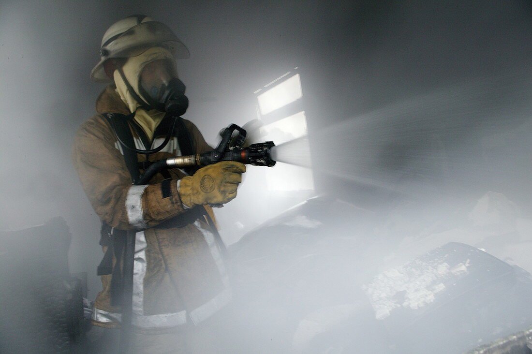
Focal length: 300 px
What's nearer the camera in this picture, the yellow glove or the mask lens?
the yellow glove
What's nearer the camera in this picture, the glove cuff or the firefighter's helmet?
the glove cuff
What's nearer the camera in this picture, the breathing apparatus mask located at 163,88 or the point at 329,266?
the breathing apparatus mask located at 163,88
